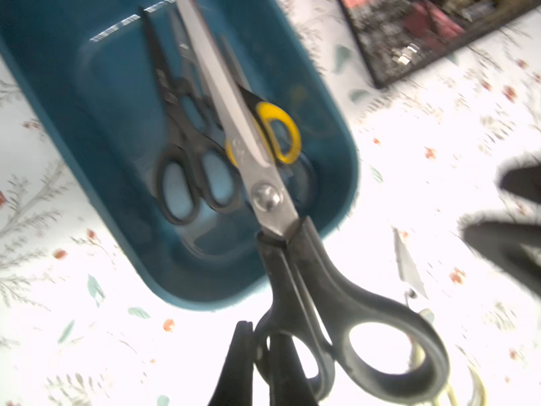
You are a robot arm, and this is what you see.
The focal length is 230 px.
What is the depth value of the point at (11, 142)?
roughly 174 mm
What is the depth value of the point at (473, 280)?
roughly 253 mm
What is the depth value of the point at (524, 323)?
roughly 264 mm
